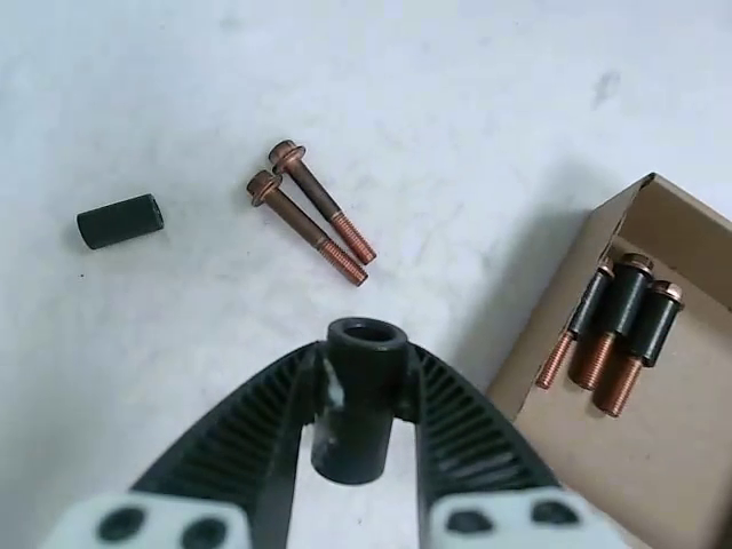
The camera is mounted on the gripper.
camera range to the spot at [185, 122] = 10.7 in
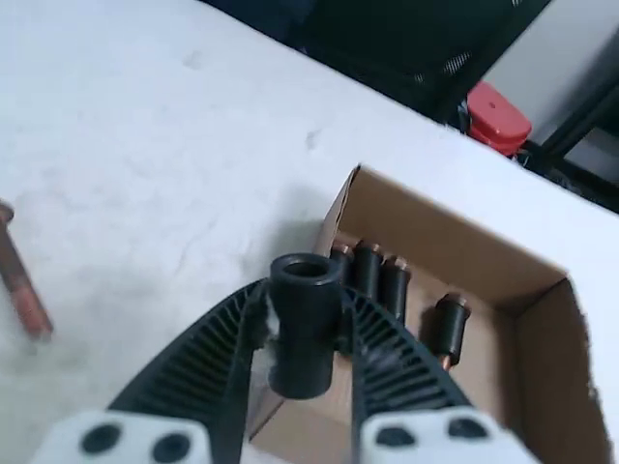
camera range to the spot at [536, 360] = 10.5 in
